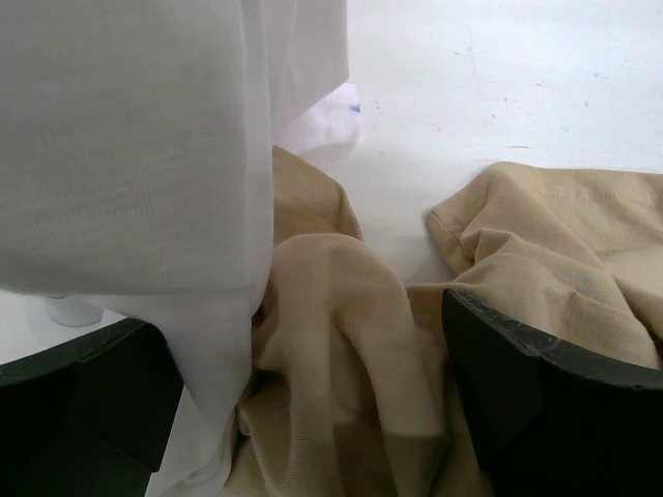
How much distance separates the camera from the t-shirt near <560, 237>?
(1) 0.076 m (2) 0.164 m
(2) 0.164 m
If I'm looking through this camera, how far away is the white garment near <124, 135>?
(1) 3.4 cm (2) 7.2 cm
(2) 7.2 cm
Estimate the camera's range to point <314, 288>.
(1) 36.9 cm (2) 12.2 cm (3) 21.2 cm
(2) 12.2 cm
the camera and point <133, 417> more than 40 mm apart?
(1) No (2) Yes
(2) Yes
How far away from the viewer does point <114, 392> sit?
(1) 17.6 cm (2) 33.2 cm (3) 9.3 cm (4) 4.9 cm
(3) 9.3 cm
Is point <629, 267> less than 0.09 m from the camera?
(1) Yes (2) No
(2) No
